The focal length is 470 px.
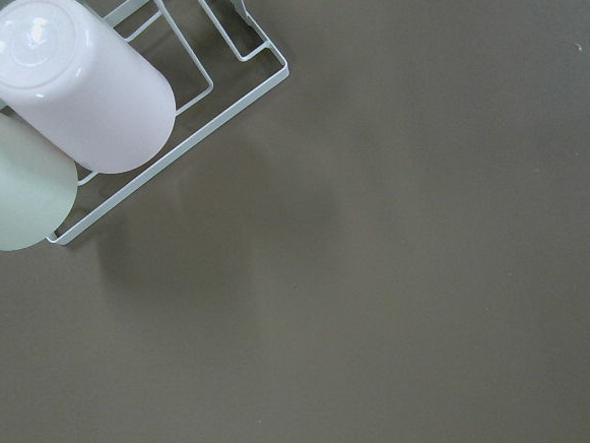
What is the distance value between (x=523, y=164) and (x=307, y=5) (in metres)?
0.212

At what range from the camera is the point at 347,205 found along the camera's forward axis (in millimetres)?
358

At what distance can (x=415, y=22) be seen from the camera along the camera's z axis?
1.239ft

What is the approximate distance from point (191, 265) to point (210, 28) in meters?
0.194

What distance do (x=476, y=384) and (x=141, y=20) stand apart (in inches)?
15.20

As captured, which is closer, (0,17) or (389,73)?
(0,17)

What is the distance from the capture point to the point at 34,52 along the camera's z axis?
8.44 inches

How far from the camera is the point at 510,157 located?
353 mm

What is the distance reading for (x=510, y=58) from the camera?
1.201ft

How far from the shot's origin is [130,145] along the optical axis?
268 mm

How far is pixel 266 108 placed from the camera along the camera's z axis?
0.377m

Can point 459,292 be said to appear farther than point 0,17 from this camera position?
Yes

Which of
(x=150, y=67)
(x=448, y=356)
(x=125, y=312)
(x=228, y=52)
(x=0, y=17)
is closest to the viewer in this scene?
(x=0, y=17)

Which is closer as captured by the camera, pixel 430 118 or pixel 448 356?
pixel 448 356

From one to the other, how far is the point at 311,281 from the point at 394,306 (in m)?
0.063

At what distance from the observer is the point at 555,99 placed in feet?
1.173

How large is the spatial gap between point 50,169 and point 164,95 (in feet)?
0.250

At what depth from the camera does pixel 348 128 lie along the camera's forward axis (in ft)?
1.207

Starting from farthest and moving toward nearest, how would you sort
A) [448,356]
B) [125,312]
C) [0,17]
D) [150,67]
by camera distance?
[125,312] → [448,356] → [150,67] → [0,17]

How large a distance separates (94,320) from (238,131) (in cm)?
18.2

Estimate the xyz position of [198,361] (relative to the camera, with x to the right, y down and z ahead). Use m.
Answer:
(-0.071, 0.103, 0.349)

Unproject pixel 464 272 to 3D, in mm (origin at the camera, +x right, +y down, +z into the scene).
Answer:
(124, 37, 342)

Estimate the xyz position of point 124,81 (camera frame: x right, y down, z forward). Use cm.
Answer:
(-8.6, -7.1, 24.1)
